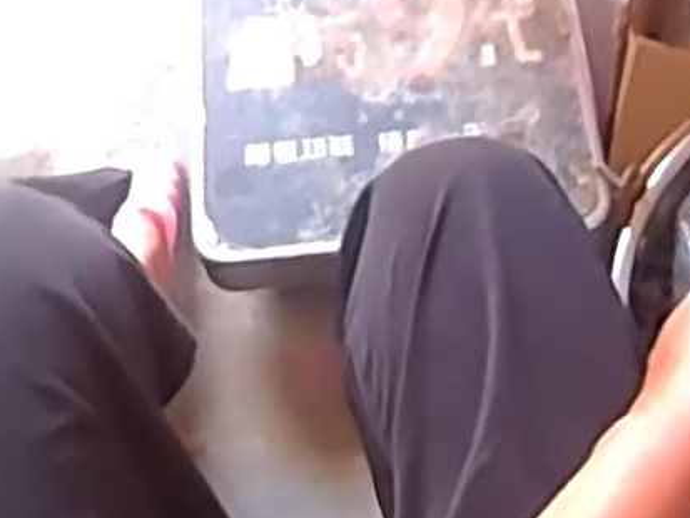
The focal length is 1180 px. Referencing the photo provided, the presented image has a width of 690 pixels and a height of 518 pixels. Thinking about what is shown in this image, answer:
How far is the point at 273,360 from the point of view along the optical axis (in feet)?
3.12

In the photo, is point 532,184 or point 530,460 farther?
point 532,184

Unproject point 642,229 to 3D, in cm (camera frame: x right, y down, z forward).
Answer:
(16.3, -1.6, 63.8)

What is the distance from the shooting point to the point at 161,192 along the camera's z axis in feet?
3.14

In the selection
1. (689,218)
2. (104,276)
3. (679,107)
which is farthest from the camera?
(679,107)

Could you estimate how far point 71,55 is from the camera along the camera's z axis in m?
1.11

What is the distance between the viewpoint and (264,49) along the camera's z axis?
0.95m

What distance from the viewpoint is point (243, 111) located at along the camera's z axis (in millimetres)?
931

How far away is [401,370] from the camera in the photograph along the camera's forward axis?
1.774 ft

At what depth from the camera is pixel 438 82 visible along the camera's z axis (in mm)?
927

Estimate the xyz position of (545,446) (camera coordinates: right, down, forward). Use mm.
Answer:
(81, 76, 475)

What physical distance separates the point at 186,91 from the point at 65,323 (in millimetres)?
597

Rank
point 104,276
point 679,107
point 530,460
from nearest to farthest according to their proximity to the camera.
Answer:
point 530,460, point 104,276, point 679,107

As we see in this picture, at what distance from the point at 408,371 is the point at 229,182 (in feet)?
1.30

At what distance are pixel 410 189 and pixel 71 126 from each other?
571 millimetres

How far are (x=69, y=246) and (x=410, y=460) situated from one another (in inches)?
7.00

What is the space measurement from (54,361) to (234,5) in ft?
1.78

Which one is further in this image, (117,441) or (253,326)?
(253,326)

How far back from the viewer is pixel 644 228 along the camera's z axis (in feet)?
2.09

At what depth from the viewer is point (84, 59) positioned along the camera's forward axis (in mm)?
1110

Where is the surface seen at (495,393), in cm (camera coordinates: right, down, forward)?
(6.3, 5.6, 49.0)

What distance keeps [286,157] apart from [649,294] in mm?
343

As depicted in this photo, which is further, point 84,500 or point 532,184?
point 532,184
